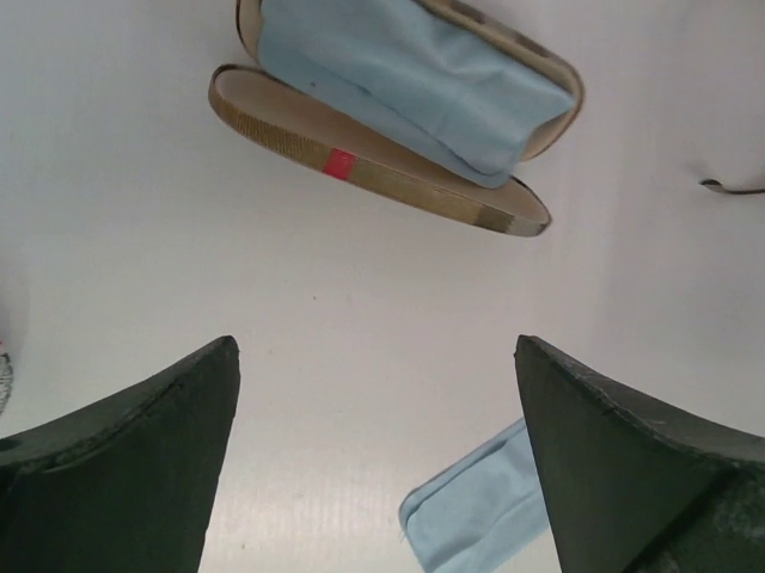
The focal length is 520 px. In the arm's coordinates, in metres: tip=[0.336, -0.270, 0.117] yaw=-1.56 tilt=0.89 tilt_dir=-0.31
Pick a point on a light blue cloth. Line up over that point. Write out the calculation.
Light blue cloth: at (399, 68)
Spot straight below the gripper: (300, 317)
Gap right in the image ≈ 0.039 m
Gap up in the image ≈ 0.112 m
Image right, in the arm's axes = (cos(yaw), sin(yaw)) = (cos(-1.56), sin(-1.56)) = (0.011, -1.000)
Image up, in the arm's axes = (-sin(yaw), cos(yaw)) = (1.000, 0.011)
Move = gap right * image right + gap up * image up = 0.039 * (0.011, -1.000) + 0.112 * (1.000, 0.011) = (0.112, -0.038) m
New position = tip + move = (0.336, -0.270) + (0.112, -0.038) = (0.448, -0.308) m
Distance to move = sqrt(0.112^2 + (-0.038)^2) = 0.118 m
Lined up already (within 0.02 m)? 0.118 >= 0.02, so no
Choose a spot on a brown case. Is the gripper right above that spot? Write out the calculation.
Brown case: at (304, 130)
Spot straight below the gripper: (300, 317)
Gap right in the image ≈ -0.008 m
Gap up in the image ≈ 0.076 m
Image right, in the arm's axes = (cos(yaw), sin(yaw)) = (cos(-1.56), sin(-1.56)) = (0.011, -1.000)
Image up, in the arm's axes = (-sin(yaw), cos(yaw)) = (1.000, 0.011)
Move = gap right * image right + gap up * image up = -0.008 * (0.011, -1.000) + 0.076 * (1.000, 0.011) = (0.076, 0.009) m
New position = tip + move = (0.336, -0.270) + (0.076, 0.009) = (0.412, -0.261) m
Distance to move = sqrt(0.076^2 + 0.009^2) = 0.077 m
Lined up (within 0.02 m)? 0.077 >= 0.02, so no
